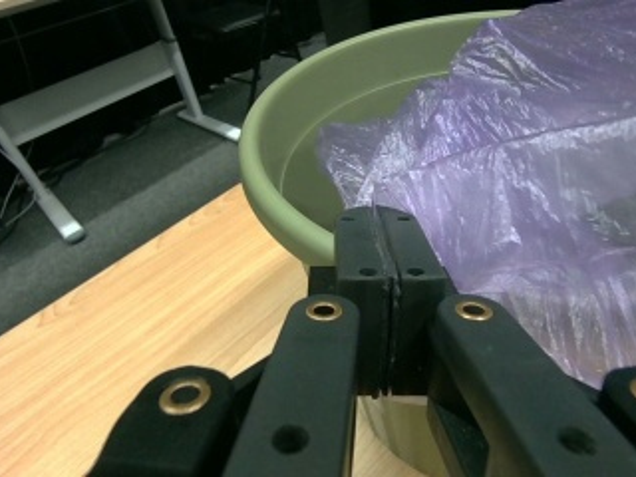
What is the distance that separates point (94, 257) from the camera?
1.48m

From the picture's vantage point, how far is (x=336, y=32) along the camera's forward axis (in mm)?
1474

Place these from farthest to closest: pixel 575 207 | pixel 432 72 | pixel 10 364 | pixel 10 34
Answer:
pixel 10 34, pixel 10 364, pixel 432 72, pixel 575 207

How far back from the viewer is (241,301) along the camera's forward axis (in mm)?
374

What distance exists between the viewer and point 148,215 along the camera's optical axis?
161.2 cm

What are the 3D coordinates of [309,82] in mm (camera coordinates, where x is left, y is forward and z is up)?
(4, 223, 80)

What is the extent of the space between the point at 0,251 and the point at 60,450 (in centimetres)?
159.2

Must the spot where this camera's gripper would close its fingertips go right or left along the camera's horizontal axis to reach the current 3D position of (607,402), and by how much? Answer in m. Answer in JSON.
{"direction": "right", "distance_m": 0.025}

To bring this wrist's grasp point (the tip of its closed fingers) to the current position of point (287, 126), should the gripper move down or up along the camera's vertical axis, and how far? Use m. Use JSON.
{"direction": "up", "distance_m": 0.062}

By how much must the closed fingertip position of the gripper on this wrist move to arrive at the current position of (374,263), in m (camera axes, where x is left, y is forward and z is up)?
(0.003, -0.026, 0.003)

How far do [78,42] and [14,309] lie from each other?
109.2 centimetres

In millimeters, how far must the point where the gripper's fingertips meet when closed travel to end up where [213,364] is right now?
253

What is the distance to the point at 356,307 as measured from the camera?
76mm

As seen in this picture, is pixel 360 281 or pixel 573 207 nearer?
pixel 360 281

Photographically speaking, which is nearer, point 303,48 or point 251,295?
point 251,295

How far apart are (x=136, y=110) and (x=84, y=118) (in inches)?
9.25

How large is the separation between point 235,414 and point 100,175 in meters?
2.04

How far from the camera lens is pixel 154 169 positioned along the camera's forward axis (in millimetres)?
1839

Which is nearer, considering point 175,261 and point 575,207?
point 575,207

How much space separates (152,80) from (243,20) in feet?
1.57

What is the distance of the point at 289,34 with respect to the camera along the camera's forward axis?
2.14m

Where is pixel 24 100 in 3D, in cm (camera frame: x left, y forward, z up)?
(107.1, 161.9, 50.6)

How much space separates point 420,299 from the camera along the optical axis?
0.267ft

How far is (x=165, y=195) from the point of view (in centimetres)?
168.9

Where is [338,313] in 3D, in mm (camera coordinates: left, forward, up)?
(-4, 74, -13)

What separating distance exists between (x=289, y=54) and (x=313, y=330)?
245.1cm

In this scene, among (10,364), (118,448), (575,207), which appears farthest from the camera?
(10,364)
